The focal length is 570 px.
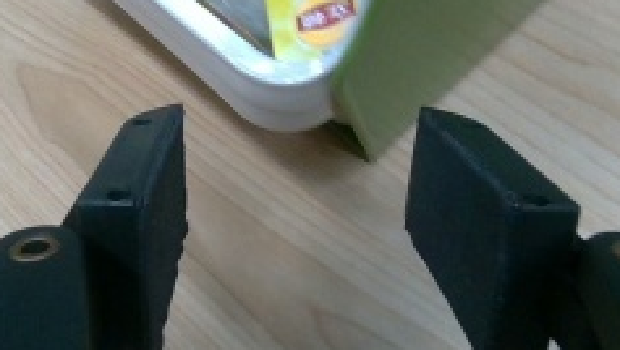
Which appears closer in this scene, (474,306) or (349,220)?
(474,306)

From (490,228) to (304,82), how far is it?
0.156 feet

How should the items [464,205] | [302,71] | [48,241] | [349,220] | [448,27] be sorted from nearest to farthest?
[48,241]
[464,205]
[302,71]
[448,27]
[349,220]

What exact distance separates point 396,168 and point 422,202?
0.075m

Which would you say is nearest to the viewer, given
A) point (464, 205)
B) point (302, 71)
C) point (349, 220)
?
point (464, 205)

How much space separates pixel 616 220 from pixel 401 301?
69 millimetres

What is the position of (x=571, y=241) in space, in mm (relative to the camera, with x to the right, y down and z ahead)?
(33, 8, 77)

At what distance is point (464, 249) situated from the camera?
88mm

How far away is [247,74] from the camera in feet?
0.370

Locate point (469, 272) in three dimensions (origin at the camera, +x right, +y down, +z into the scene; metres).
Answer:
(0.023, 0.014, 0.086)

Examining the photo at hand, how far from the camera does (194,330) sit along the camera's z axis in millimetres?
147

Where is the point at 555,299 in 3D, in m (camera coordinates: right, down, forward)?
(0.031, 0.016, 0.079)

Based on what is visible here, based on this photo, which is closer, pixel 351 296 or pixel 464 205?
pixel 464 205

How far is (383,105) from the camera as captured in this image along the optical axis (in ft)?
0.469

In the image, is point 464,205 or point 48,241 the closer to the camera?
point 48,241

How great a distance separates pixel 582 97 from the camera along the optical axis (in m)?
0.197

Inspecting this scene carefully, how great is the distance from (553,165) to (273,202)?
8.6cm

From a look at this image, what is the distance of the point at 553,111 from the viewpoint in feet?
0.633

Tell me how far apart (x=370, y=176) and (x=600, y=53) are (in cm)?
9.9

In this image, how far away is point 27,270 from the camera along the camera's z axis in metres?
0.062

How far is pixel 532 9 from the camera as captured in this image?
21.0 centimetres

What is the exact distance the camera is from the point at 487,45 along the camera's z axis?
0.626 feet

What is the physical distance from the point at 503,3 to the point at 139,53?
0.118 m
